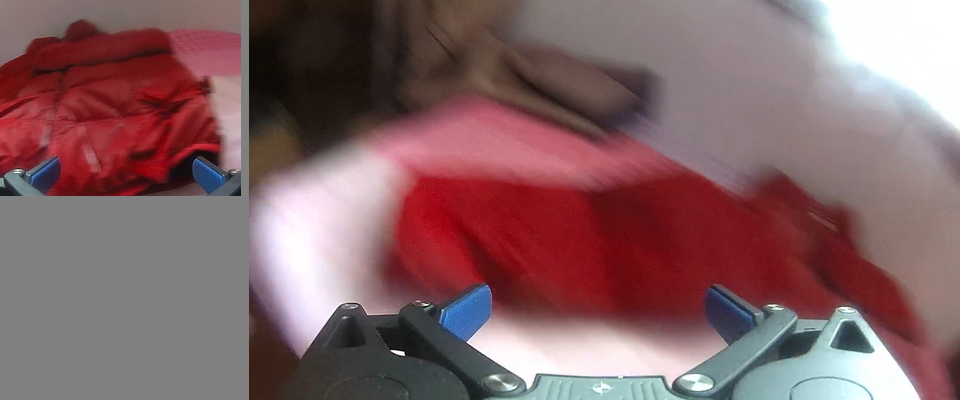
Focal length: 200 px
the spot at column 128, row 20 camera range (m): 0.604
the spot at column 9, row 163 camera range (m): 0.193
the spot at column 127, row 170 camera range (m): 0.191
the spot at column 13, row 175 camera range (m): 0.081
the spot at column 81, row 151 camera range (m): 0.210
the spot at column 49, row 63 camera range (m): 0.461
